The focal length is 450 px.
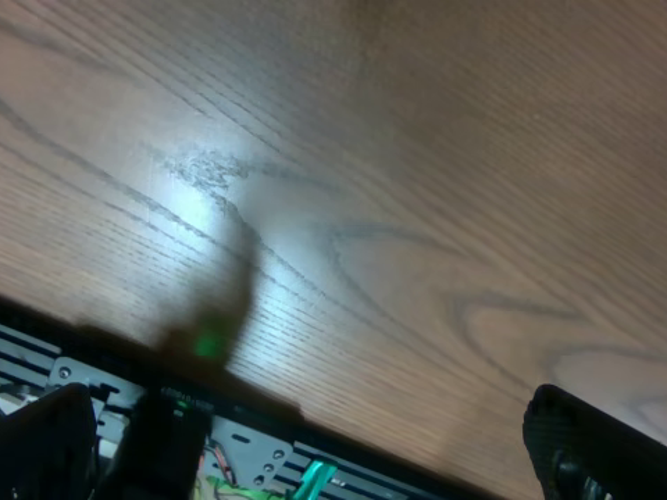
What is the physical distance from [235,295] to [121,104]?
151 mm

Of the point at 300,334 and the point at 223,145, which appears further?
the point at 300,334

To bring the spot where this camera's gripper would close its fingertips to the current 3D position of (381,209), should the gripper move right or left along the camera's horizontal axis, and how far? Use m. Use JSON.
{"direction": "right", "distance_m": 0.039}

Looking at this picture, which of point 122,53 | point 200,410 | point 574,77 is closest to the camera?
point 122,53

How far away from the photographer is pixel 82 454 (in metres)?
0.089

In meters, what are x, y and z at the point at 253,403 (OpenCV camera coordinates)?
(-0.070, 0.133, 0.386)

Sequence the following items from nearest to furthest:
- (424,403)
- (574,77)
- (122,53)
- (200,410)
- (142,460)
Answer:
(122,53)
(574,77)
(142,460)
(200,410)
(424,403)

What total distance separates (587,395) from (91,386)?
0.411m

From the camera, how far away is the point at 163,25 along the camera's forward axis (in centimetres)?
25.2

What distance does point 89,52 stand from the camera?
256mm

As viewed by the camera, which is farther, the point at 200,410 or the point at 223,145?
the point at 200,410

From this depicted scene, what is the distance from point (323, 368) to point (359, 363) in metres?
0.030

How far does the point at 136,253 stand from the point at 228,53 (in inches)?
6.01

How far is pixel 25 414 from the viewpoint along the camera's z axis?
0.073m

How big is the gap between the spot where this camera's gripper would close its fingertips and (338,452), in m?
0.333

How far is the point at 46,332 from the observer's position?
33.2 cm

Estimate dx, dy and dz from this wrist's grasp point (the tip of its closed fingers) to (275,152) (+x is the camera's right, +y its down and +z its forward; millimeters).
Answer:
(-31, -97, 193)

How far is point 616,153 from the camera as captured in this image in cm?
30.1

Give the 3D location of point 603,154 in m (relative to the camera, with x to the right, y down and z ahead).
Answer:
(0.174, -0.062, 0.301)

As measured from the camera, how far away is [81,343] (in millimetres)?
342

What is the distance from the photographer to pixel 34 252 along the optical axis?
311 millimetres

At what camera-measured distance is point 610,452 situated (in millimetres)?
72

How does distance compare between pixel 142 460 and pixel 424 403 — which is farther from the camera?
pixel 424 403

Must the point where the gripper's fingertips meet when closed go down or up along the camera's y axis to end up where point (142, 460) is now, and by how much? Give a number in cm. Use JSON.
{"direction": "down", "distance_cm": 12.2}

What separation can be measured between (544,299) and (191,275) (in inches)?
10.45

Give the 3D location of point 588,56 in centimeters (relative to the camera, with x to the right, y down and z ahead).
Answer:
(15.0, -11.4, 27.3)

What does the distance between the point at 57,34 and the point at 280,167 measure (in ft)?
0.492
